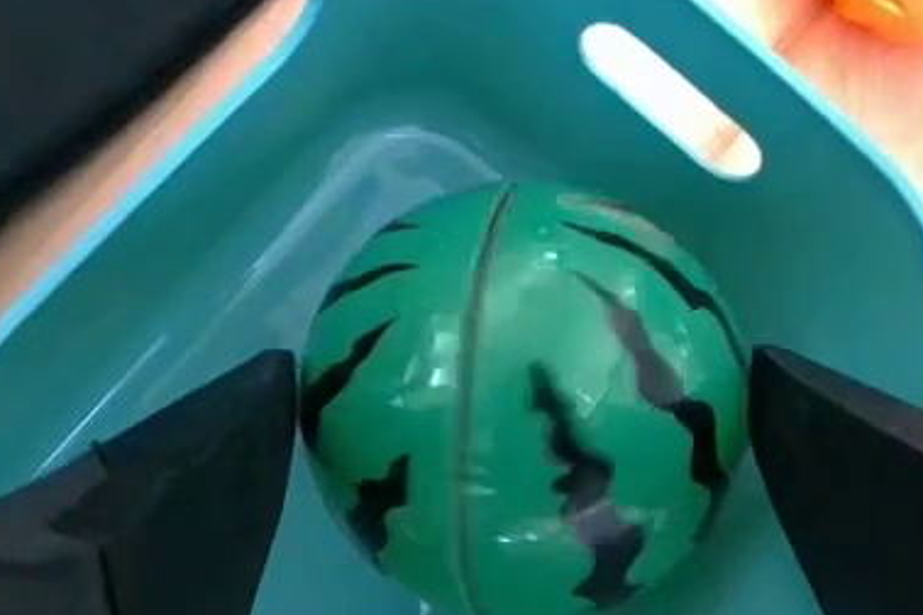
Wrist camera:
Q: If the goal is to move the gripper away from the teal container at (807, 206), is the correct sideways direction left or right?
1. right
2. left
A: 2. left
Q: In reach or out of reach: with a 1.9 inches straight-line reach from the fingertips, is the green striped fruit at (521, 396) within reach?
1. No
2. Yes
A: 2. Yes
Q: The teal container at (807, 206) won't move. To reach it, does the green striped fruit at (521, 396) go up or down in the image?
1. down
2. up
A: 2. up
